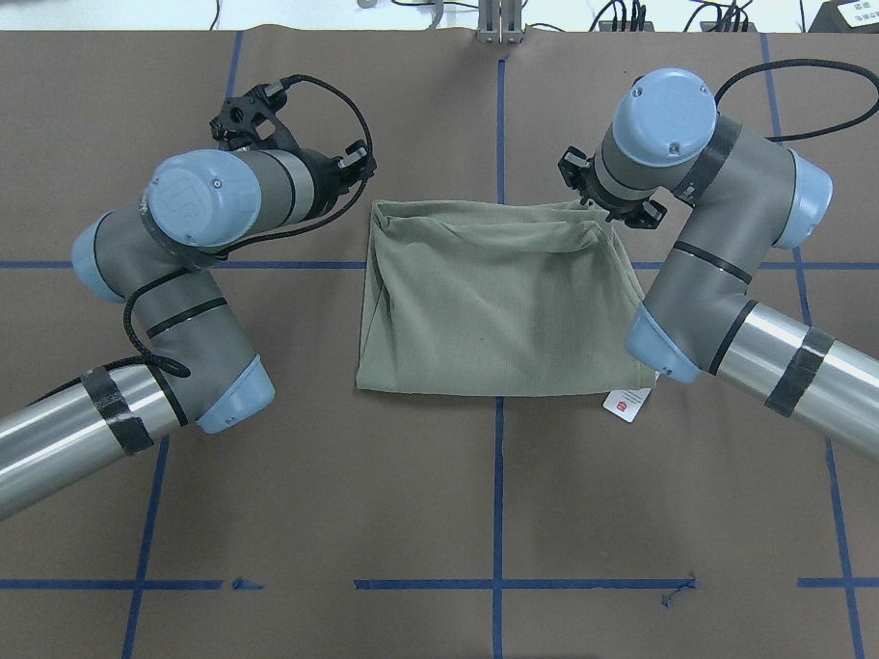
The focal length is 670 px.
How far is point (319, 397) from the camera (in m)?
0.83
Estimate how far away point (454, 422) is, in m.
0.82
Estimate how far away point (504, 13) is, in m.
0.98
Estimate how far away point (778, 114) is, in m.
0.98
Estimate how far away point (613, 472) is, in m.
0.80
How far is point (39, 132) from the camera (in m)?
0.97
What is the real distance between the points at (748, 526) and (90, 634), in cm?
74.3
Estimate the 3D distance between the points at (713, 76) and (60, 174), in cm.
95.3
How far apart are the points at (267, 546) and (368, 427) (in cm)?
17.4
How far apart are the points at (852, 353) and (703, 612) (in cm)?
36.1
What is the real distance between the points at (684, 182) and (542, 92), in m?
0.50
